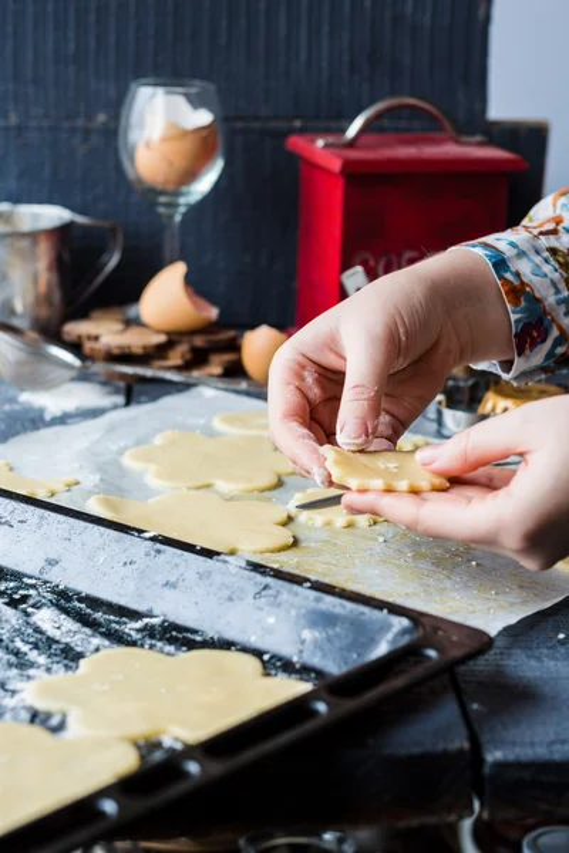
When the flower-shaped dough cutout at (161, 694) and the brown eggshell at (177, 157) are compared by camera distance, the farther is the brown eggshell.
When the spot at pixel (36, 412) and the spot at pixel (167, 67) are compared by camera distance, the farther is the spot at pixel (167, 67).
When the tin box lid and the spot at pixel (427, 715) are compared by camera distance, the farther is the tin box lid.
